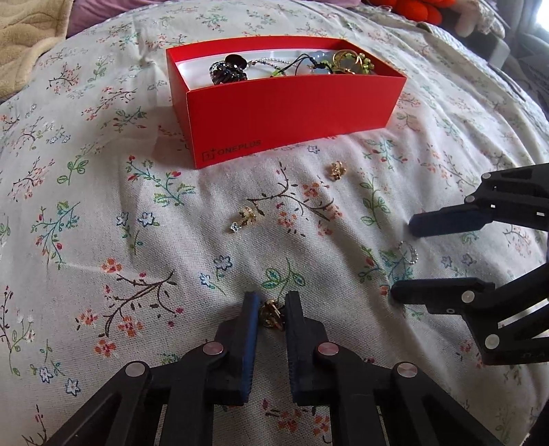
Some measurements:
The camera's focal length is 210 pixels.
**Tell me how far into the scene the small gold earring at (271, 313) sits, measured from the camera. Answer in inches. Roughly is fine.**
4

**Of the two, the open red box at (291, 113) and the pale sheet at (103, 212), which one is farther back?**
open red box

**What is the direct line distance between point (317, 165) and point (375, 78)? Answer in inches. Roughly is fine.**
3

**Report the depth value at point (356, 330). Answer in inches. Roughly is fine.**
4

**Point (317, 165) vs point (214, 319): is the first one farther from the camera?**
yes

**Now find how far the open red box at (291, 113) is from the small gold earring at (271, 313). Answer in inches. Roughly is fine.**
5

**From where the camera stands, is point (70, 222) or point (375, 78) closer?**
point (70, 222)

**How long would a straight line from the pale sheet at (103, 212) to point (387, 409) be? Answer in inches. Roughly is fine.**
7

